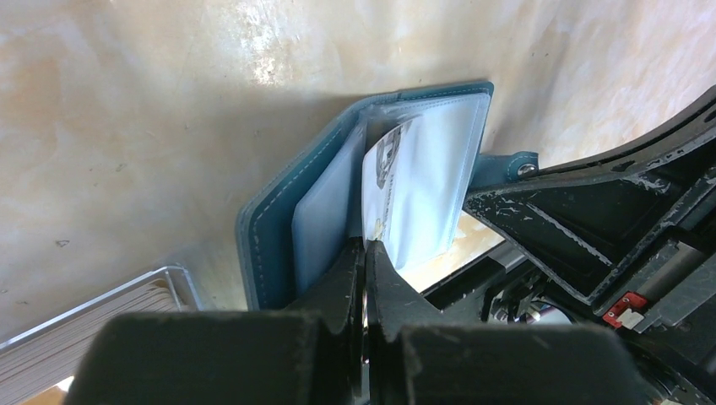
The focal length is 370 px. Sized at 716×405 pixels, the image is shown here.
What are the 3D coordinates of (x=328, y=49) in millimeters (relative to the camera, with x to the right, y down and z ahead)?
(-12, -52, 123)

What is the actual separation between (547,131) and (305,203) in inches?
7.69

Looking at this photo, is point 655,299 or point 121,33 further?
point 655,299

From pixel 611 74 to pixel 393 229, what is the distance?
0.20 metres

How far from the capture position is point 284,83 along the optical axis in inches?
4.75

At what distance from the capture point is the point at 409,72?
148 millimetres

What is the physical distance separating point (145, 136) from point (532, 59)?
0.598 feet

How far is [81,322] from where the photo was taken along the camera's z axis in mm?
115

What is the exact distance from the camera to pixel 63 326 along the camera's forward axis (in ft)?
0.38

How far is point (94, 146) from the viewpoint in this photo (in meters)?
0.10

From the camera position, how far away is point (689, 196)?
13.8 cm

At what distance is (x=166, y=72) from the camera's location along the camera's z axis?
0.328 ft

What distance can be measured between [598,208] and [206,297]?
0.17 m

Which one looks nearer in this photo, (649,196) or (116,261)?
(116,261)

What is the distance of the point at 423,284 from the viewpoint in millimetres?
247

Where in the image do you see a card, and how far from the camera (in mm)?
(396, 190), 167 mm

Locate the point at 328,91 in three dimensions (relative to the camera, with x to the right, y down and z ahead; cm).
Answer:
(-1.3, -4.0, 13.1)

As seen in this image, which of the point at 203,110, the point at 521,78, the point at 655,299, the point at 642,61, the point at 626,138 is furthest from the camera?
the point at 626,138
